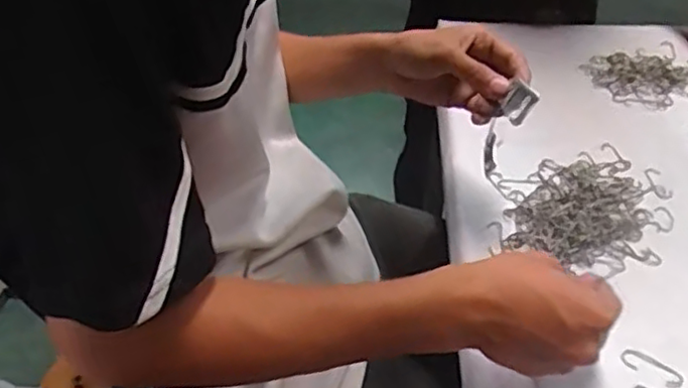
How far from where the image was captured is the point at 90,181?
1.426ft

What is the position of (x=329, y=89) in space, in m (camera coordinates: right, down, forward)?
(-0.014, -0.104, 0.640)

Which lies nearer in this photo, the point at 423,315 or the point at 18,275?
the point at 423,315

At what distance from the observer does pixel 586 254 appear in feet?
1.945

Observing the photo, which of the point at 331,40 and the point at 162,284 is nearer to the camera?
the point at 162,284

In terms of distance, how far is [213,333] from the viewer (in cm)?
38.7

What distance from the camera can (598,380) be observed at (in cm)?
49.8

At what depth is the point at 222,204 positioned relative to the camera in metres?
0.507

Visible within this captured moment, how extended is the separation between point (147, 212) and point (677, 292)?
439 millimetres

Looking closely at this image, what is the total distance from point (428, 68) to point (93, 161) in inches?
11.66

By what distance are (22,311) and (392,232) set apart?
2.542 ft

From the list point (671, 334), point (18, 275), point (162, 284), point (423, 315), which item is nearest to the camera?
point (162, 284)

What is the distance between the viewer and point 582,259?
589 millimetres

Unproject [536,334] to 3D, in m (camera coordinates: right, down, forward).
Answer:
(0.121, 0.088, 0.422)

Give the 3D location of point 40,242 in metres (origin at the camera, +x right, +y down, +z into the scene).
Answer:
(-0.222, 0.035, 0.463)

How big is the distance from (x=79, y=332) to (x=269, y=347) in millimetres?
112

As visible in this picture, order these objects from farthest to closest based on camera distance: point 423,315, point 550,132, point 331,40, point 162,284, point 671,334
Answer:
point 550,132
point 331,40
point 671,334
point 423,315
point 162,284

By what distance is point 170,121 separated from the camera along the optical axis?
1.333 ft

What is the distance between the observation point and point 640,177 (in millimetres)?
685

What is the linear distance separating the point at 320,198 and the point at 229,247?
0.356 feet

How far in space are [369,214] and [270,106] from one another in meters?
0.193

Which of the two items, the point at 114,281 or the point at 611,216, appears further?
the point at 611,216

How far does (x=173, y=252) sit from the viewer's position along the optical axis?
1.165 feet
